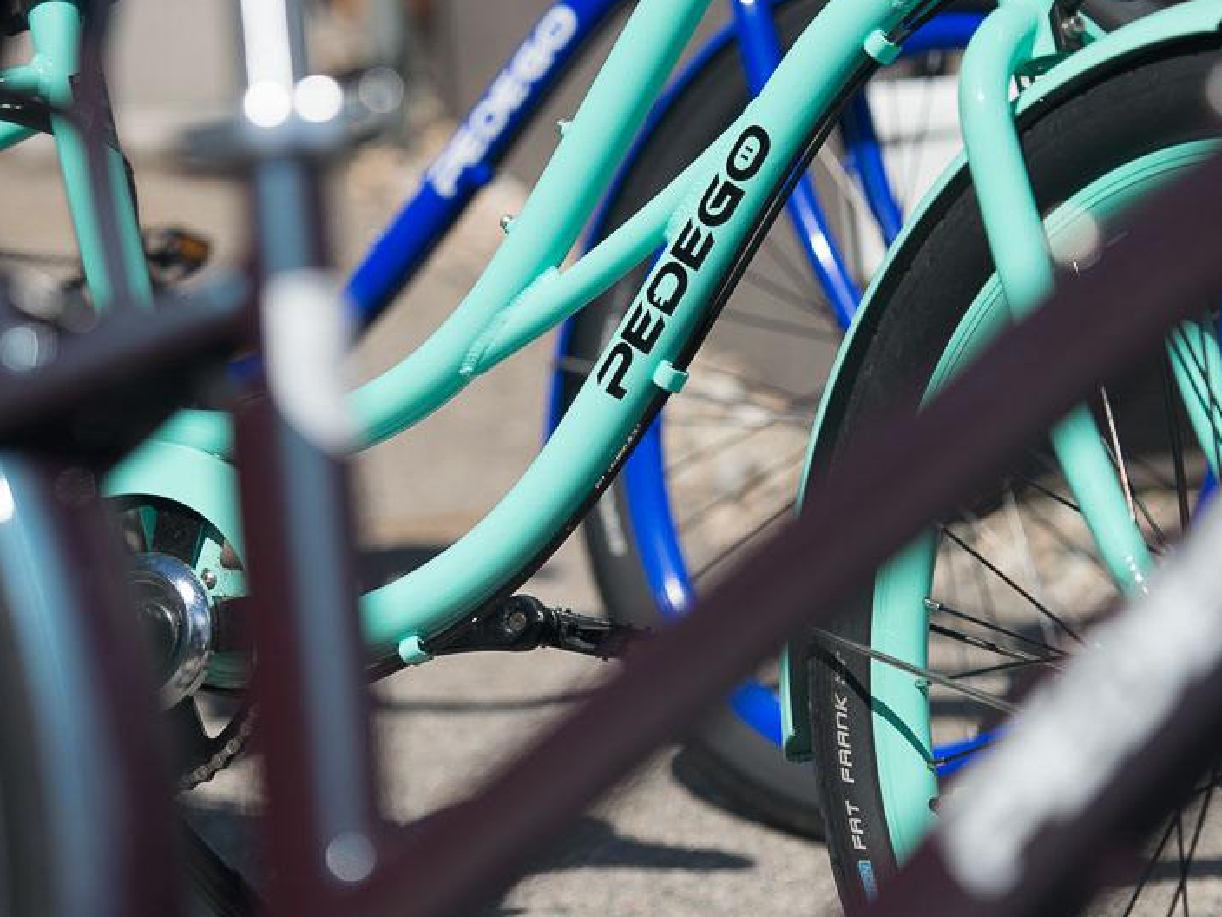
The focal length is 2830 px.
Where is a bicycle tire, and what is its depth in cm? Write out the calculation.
Pixel: (620, 506)
Edge pixels: (689, 82), (717, 798)
Span in the image = √((717 - 689)² + (798 - 82)²) = 717 px
Physical span ≈ 50.4 cm
Depth = focal length · physical span / span in the image = 2830 · 50.4 / 717 = 198.9 cm
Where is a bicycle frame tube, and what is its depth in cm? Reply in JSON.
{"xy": [662, 301], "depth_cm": 156.9}
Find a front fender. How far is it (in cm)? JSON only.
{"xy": [1044, 89], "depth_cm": 148.7}
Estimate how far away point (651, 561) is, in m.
2.024
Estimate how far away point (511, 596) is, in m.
1.636
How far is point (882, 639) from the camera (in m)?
1.526
